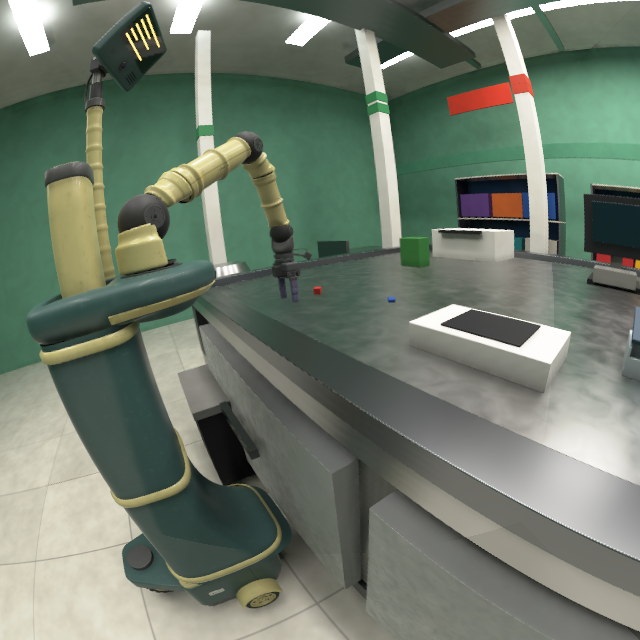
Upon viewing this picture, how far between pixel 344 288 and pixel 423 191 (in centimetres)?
563.3

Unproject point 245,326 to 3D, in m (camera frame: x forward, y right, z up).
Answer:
(0.661, -0.169, -0.015)

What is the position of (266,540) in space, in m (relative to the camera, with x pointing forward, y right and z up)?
(0.714, -0.160, -0.660)

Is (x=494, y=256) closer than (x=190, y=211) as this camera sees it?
Yes

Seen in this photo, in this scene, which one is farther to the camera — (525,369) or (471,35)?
(471,35)

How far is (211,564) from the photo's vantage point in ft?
1.966

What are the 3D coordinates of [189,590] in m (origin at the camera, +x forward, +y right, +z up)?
(0.559, -0.384, -0.796)

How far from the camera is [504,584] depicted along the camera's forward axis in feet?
0.700

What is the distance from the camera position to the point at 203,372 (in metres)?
1.447

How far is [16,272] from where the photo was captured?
2651 mm

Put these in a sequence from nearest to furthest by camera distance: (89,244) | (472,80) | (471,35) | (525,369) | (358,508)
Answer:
(525,369) → (89,244) → (358,508) → (471,35) → (472,80)

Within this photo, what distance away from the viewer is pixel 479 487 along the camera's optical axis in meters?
0.197

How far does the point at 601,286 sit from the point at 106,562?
2381 millimetres

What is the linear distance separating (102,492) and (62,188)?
1581 mm

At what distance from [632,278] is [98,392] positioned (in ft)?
5.355

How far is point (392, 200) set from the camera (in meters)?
3.010

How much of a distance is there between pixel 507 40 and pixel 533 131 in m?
1.206

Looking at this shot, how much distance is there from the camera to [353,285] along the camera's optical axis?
116.2 centimetres

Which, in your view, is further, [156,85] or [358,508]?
[156,85]

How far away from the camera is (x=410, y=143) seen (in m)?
5.489

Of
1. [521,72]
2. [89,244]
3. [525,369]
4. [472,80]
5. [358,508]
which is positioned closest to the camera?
[525,369]

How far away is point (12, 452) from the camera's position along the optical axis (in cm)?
124.9

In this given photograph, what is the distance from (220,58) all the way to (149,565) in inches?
216.28
